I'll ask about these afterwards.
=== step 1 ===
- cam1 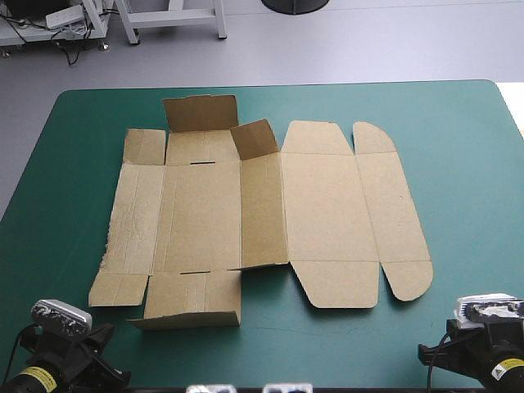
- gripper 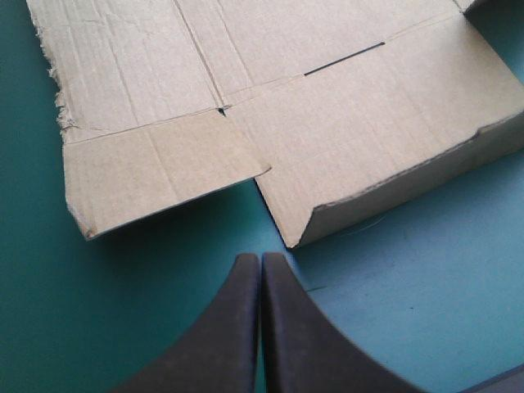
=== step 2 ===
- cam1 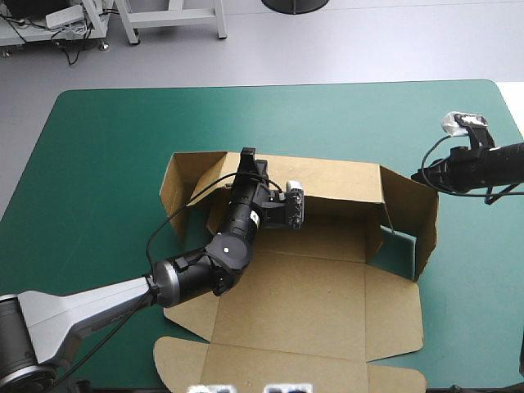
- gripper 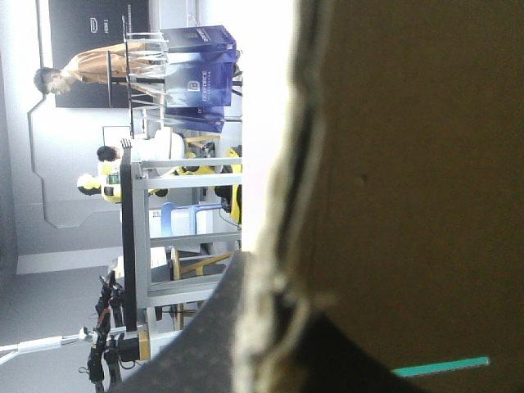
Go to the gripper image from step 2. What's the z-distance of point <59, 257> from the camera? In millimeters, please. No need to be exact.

4345 mm.

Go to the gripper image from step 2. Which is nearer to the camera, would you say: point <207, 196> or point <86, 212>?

Point <207, 196>.

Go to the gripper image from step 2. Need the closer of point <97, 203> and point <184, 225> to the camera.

Point <184, 225>.

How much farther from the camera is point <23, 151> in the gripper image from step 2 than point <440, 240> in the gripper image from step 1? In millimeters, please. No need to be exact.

4134 mm.

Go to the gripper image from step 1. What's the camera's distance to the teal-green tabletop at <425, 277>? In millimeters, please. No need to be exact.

213 mm.

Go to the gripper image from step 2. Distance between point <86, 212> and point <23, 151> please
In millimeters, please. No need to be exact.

915 mm.

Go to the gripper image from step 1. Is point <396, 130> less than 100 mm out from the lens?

No.

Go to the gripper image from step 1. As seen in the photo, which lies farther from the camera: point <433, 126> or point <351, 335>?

Point <433, 126>.

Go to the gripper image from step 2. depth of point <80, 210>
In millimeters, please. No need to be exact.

4448 mm.

